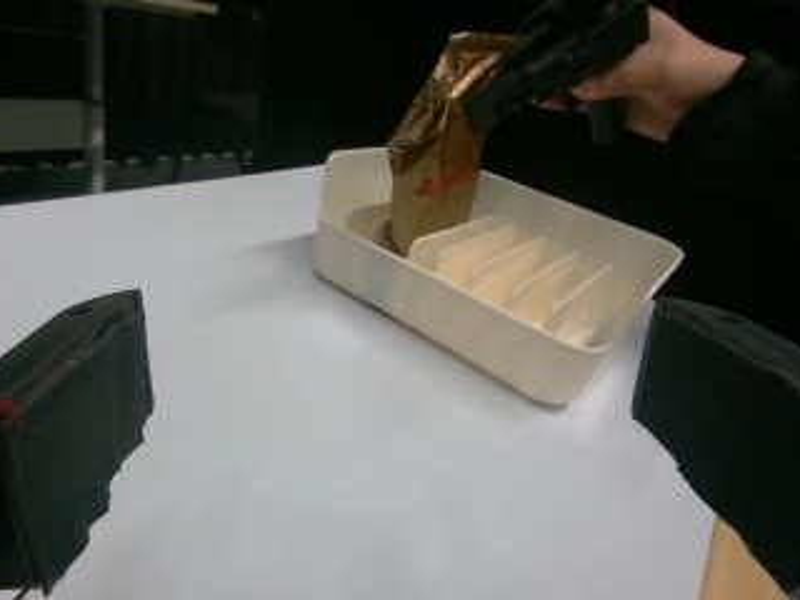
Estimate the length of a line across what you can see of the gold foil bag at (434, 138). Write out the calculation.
Actual size ≈ 6.6 cm
Edge pixels: (395, 128), (482, 152)
Apparent size = √((482 − 395)² + (152 − 128)²) = 90 px
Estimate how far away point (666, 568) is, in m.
0.245
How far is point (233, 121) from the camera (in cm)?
174.3
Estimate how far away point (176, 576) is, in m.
0.197
